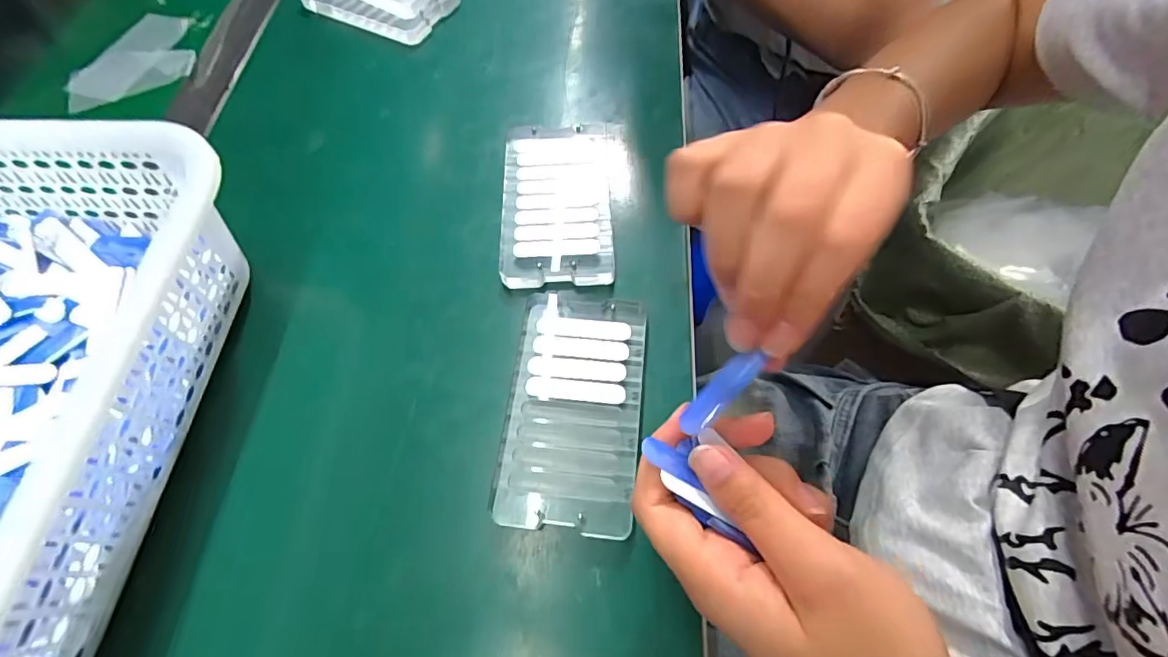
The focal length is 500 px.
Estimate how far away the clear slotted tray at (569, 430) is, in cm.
26.3
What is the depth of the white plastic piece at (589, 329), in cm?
27.6
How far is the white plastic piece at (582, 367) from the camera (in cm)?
26.5
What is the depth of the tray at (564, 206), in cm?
32.1
